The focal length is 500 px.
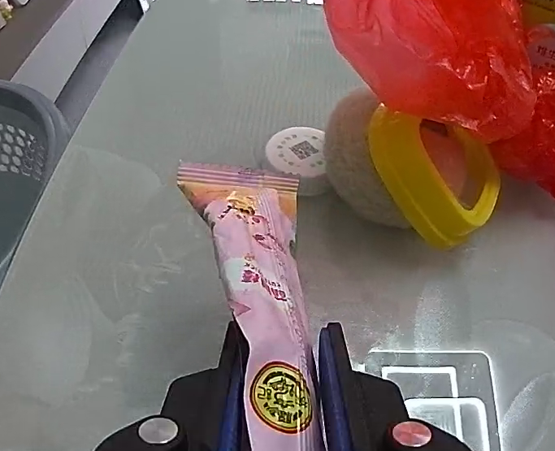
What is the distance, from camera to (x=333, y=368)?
0.096 m

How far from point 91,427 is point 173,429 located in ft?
0.348

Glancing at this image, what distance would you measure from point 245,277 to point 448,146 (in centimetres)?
12.9

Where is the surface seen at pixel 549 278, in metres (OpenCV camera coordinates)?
(0.125, 0.025, 0.205)

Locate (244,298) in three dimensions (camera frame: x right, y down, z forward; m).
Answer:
(-0.007, 0.016, 0.106)

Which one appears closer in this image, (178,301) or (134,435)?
(134,435)

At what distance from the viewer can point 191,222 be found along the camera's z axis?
8.77 inches

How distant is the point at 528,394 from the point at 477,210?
0.079m

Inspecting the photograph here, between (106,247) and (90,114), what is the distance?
0.104 metres

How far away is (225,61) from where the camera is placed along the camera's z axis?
0.314m

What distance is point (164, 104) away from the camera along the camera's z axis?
0.281 meters

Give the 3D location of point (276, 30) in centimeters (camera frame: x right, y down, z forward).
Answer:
(-0.1, -14.2, 34.5)

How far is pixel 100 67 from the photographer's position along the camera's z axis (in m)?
1.659

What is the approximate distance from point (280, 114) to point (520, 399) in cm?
19.3

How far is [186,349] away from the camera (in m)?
0.182

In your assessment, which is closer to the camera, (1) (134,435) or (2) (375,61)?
(1) (134,435)

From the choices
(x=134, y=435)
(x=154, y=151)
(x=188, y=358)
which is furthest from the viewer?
(x=154, y=151)

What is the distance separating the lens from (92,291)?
7.75 inches

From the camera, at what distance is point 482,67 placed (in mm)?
154

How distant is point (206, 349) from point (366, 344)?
0.060 metres

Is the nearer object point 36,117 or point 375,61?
point 375,61

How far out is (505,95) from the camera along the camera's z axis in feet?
0.528

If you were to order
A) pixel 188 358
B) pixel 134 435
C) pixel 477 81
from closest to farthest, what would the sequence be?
pixel 134 435 < pixel 477 81 < pixel 188 358
